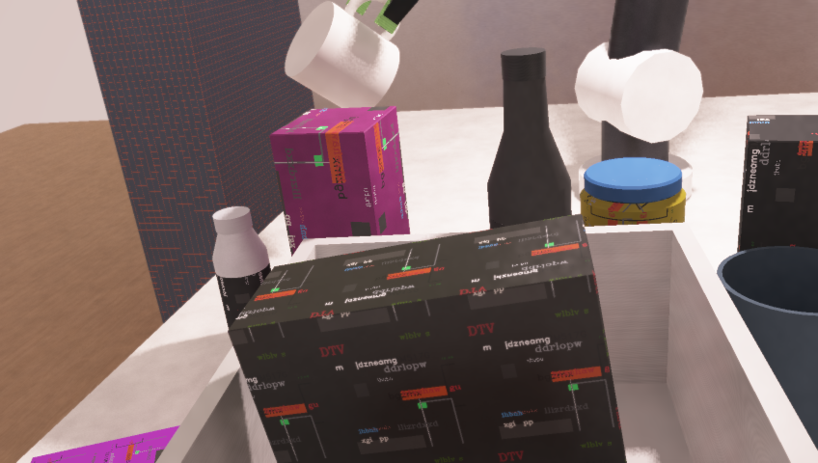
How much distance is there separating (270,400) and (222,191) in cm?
175.1

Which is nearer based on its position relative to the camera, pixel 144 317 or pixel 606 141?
pixel 606 141

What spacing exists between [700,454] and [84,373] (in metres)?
2.12

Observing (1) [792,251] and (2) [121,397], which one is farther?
(2) [121,397]

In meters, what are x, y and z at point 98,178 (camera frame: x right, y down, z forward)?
(-1.785, -0.303, 4.153)

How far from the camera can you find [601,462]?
0.31 metres

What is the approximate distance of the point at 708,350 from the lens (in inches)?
15.00

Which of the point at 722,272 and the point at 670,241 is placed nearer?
the point at 722,272

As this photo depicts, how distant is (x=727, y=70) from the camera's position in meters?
2.74

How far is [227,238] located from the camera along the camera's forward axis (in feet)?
1.92

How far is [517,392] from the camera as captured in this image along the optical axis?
0.30 meters

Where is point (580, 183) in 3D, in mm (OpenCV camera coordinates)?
(204, -57, 860)

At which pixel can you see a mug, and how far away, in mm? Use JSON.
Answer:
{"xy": [342, 57], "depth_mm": 680}

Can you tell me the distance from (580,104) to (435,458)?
0.62 m

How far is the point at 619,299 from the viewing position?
48.6 cm

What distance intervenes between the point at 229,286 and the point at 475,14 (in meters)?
3.23

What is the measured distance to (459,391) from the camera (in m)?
0.30

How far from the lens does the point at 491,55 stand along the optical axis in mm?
3594
